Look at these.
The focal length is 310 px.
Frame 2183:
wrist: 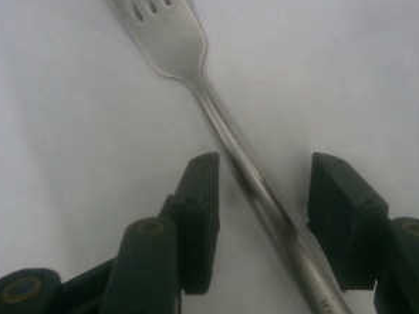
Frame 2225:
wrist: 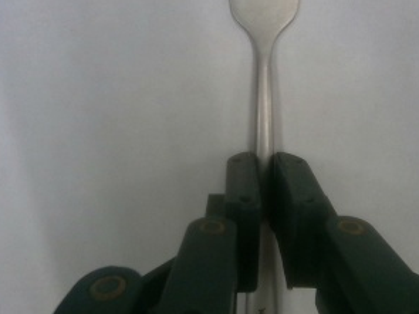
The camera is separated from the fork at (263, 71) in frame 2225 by 10.3 centimeters.
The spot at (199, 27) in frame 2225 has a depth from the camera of 10.4 centimeters.
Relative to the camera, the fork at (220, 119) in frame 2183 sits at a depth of 11.5 centimeters.
